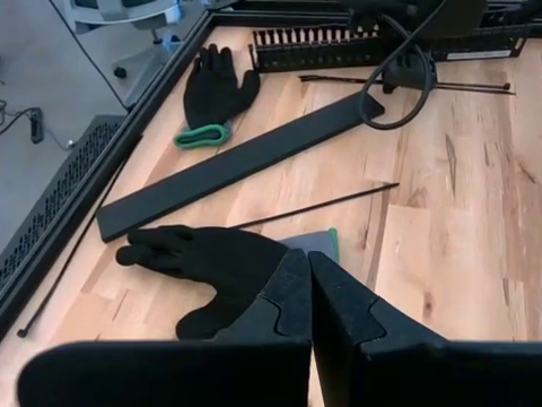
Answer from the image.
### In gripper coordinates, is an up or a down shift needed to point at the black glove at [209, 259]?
down

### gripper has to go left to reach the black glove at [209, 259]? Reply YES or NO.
YES

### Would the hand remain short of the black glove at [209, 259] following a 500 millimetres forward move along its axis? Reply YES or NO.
NO

